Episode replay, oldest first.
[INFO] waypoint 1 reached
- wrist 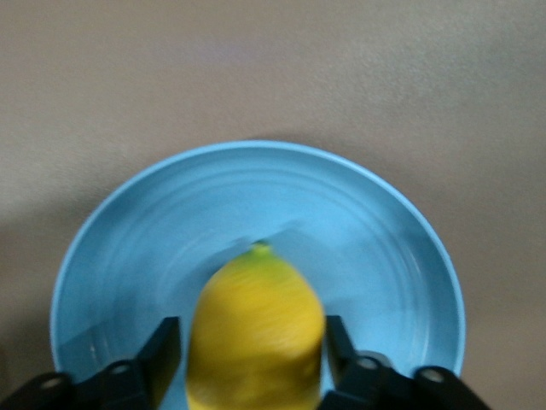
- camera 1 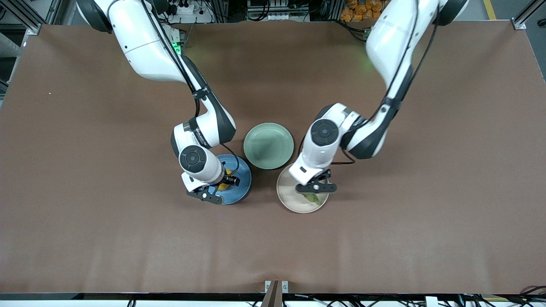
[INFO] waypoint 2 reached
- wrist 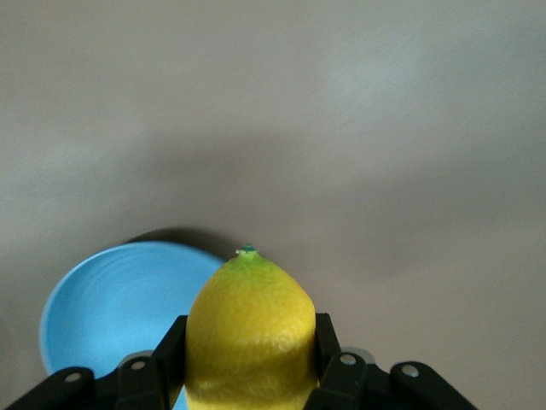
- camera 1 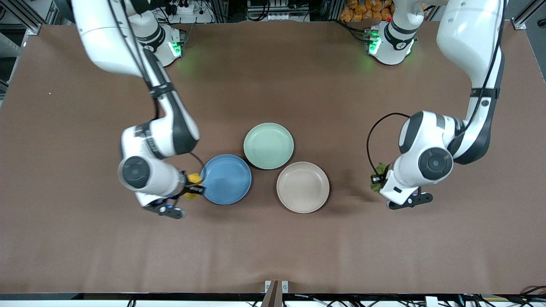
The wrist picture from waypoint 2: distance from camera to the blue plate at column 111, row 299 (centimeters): 28.0
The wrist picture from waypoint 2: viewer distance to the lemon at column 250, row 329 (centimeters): 11.7
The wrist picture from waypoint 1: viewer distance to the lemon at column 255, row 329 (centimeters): 12.6
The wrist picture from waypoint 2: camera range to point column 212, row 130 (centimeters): 25.7
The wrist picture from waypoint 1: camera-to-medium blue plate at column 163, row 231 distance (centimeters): 15.6
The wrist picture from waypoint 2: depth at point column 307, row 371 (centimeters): 12.1
